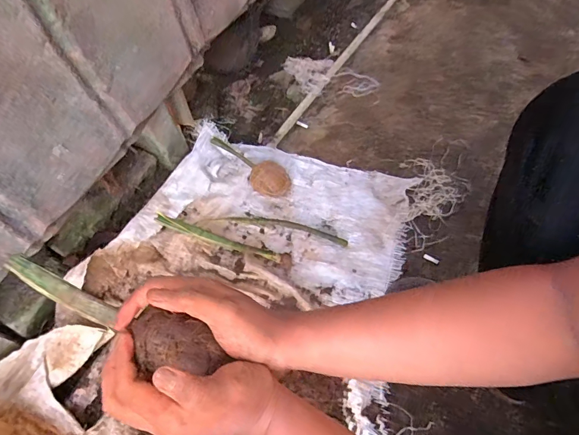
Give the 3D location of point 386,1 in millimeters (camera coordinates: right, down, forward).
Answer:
(295, -661, 1200)

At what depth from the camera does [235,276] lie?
0.756 meters

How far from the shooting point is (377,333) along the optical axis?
0.337 m

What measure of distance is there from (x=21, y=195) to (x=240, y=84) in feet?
2.182

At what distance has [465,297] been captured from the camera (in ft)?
1.096

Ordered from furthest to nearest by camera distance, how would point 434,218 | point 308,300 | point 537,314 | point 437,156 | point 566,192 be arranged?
point 437,156
point 434,218
point 308,300
point 566,192
point 537,314

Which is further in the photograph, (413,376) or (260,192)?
(260,192)

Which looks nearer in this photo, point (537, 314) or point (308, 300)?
point (537, 314)

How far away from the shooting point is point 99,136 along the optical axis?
55.8 centimetres

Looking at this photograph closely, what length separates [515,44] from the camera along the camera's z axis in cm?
105.1

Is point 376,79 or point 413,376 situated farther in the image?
point 376,79

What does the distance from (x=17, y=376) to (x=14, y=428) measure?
5.64 inches

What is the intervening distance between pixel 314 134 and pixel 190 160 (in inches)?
12.17

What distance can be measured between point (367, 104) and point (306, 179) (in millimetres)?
286

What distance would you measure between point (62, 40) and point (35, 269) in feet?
1.012

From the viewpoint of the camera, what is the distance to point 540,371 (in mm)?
321

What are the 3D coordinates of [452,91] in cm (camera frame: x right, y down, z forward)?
(40.9, -31.6, 98.9)

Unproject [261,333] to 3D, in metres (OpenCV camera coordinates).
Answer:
(-0.023, 0.097, 0.317)

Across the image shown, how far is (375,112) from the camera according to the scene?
3.213 feet

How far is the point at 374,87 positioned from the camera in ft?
3.328

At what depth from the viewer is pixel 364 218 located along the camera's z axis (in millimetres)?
819

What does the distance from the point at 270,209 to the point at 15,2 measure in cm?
54.9

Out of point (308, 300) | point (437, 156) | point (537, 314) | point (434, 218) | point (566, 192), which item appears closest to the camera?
point (537, 314)
